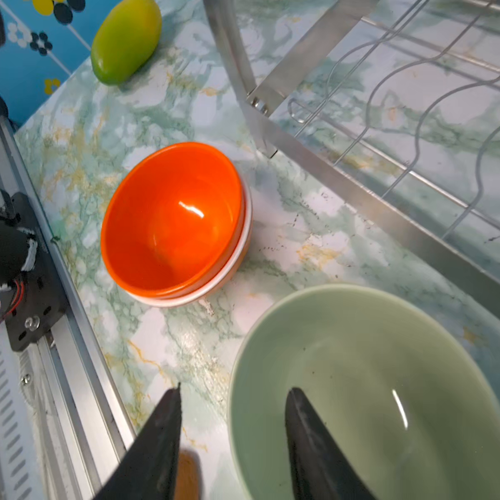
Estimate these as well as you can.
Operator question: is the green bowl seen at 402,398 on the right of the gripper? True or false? True
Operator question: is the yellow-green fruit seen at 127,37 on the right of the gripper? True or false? False
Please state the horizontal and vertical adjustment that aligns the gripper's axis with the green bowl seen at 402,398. The sideways and vertical offset from the gripper's axis to the green bowl seen at 402,398 is 10.1 centimetres right and 5.8 centimetres down.
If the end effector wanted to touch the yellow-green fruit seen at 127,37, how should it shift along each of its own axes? Go 12.7 centimetres left, 15.0 centimetres up and 36.4 centimetres forward.
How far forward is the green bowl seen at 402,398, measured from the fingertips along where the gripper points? Around 4.6 centimetres to go.
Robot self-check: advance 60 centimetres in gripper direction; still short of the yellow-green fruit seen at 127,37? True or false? False
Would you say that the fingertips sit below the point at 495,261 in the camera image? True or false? True.
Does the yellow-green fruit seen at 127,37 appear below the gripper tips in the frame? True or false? False.
